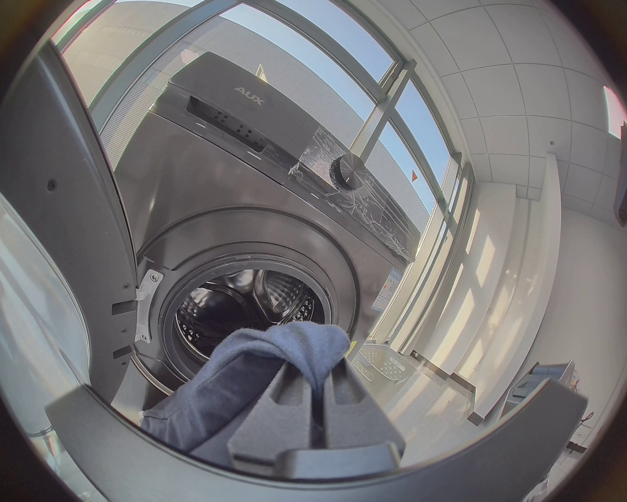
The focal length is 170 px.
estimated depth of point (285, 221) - 24.5 centimeters
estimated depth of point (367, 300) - 36.8 centimeters
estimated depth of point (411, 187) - 157.9 centimeters
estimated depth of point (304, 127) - 21.2 centimeters
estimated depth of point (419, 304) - 184.8 centimeters
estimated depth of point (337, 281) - 32.3 centimeters
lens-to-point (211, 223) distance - 20.0 centimeters
